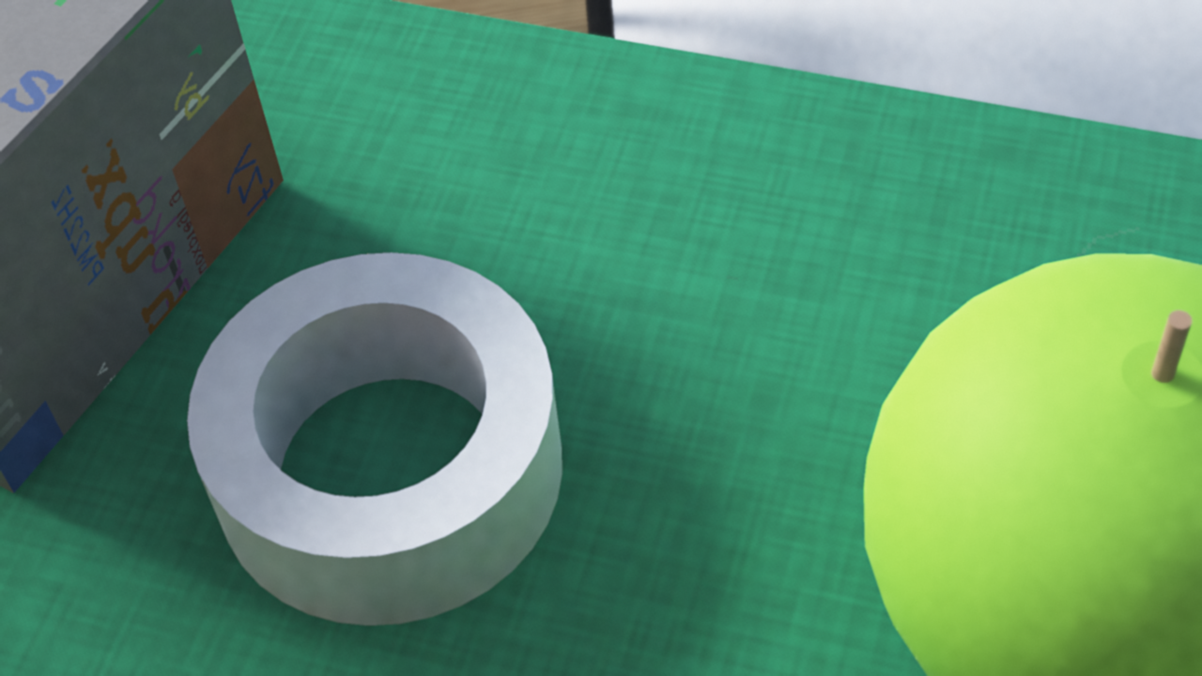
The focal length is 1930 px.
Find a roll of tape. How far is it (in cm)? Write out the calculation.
Pixel: (339, 352)
Opposite edges: (323, 264), (439, 613)
Span in the image = sqrt((439 - 323)^2 + (613 - 264)^2) = 368 px
True span: about 5.3 cm
Distance from the camera = focal length * true span / span in the image = 1930 * 5.3 / 368 = 27.8 cm
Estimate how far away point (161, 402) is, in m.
0.287
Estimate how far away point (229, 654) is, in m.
0.262
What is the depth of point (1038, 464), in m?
0.211
